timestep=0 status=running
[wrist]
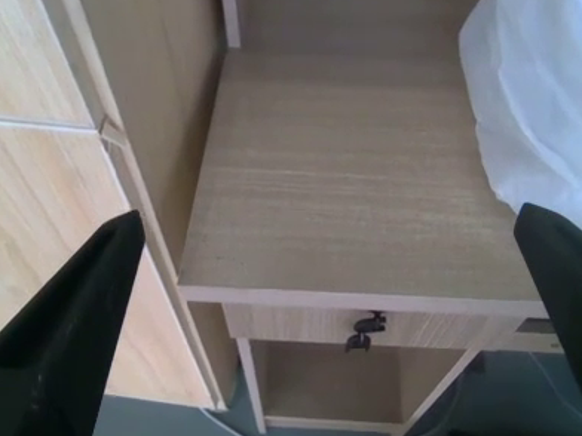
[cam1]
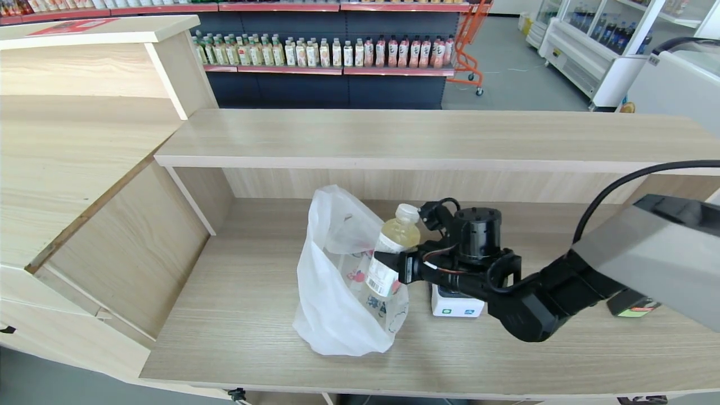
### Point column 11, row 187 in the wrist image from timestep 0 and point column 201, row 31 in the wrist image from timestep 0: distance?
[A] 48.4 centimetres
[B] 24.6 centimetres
[B]

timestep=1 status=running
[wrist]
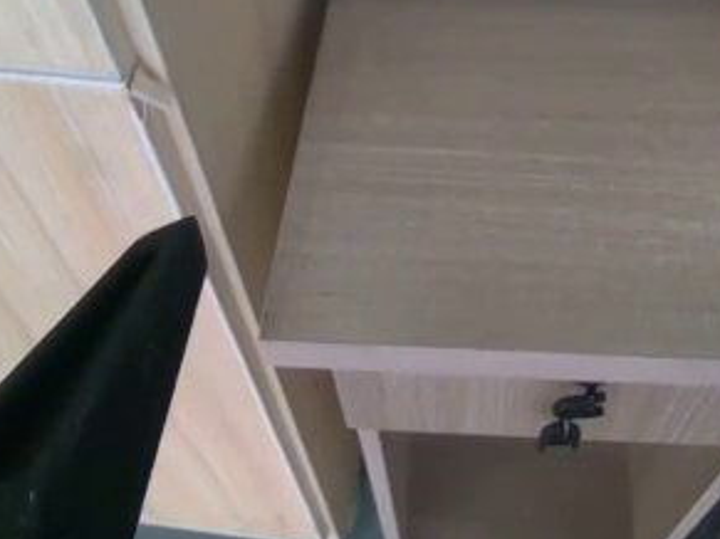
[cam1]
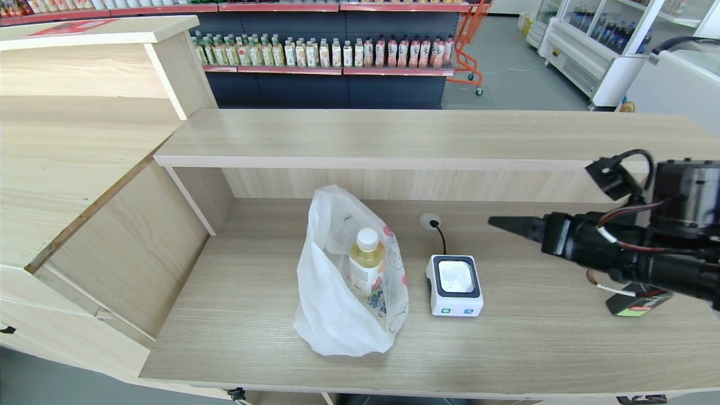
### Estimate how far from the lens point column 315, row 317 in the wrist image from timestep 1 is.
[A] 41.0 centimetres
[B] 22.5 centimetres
[A]

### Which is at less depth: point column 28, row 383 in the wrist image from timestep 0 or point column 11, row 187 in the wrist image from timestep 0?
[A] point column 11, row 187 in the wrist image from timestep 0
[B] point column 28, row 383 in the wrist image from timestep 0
[B]

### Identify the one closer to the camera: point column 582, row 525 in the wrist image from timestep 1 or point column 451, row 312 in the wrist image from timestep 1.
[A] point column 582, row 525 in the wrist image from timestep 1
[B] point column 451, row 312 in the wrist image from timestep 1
[B]

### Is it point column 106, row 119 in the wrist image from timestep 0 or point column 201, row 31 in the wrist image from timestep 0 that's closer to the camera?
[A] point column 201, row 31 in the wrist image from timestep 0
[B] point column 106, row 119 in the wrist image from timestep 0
[B]

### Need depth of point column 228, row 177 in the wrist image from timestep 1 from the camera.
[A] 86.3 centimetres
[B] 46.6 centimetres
[B]

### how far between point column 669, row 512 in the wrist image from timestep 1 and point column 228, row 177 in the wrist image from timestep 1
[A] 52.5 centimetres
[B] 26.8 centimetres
[A]

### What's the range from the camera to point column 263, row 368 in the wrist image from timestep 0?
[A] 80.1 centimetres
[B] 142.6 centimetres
[A]

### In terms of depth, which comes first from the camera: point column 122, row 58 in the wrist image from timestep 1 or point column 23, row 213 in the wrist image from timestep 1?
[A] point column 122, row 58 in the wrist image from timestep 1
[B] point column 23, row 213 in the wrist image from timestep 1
[A]

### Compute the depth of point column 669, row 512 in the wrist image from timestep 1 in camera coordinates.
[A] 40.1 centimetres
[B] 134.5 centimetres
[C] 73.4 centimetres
[C]

